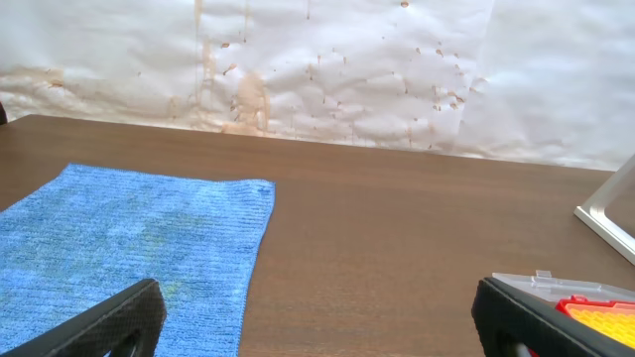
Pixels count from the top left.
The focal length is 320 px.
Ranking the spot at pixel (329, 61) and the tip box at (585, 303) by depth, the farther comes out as the spot at pixel (329, 61).
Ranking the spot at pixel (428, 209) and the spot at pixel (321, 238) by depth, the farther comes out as the spot at pixel (428, 209).
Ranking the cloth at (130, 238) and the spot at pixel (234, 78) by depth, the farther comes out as the spot at pixel (234, 78).
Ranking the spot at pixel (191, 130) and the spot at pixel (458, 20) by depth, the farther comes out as the spot at pixel (191, 130).
